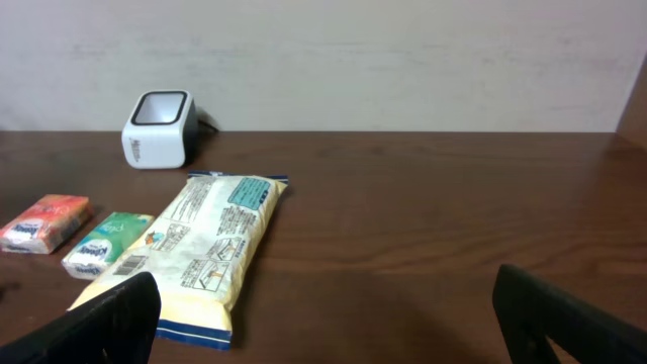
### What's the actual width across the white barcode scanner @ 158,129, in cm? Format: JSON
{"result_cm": 10.3}

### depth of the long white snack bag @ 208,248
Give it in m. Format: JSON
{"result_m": 0.291}

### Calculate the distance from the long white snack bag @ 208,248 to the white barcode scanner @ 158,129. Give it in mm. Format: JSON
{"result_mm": 256}

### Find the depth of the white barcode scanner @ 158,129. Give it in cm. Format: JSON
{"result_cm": 46.6}

